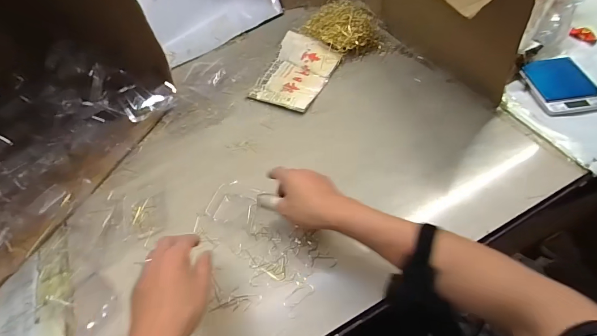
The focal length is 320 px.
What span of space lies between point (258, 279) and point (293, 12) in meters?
0.72

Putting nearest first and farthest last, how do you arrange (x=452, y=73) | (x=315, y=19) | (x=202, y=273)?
(x=202, y=273) → (x=452, y=73) → (x=315, y=19)

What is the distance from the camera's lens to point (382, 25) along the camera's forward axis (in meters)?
0.79

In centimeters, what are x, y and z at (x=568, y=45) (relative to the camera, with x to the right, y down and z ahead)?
(59.7, -27.1, 67.6)

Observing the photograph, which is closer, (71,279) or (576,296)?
(576,296)

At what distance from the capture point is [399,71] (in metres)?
0.66

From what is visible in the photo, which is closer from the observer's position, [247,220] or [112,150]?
[247,220]

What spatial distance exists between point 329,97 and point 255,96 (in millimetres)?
151

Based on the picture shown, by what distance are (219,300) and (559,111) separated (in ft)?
2.08

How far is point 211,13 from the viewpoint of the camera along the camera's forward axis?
830 millimetres

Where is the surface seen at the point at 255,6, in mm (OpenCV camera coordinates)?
(-108, -415, 834)

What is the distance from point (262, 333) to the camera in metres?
0.41

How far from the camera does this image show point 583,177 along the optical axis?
1.563 feet

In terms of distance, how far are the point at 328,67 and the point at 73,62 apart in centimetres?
49.1

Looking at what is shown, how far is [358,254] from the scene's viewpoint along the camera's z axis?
455 millimetres

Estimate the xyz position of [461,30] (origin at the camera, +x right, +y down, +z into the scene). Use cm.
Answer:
(27.4, -23.0, 52.2)

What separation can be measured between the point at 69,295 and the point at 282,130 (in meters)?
0.41

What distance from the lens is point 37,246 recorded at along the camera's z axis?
0.53 m

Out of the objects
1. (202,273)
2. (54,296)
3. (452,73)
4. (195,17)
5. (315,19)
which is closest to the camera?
(202,273)

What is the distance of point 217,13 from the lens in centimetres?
83.1

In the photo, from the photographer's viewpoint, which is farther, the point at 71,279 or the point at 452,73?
the point at 452,73

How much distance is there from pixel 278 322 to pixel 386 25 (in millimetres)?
693

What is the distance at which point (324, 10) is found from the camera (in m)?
0.72
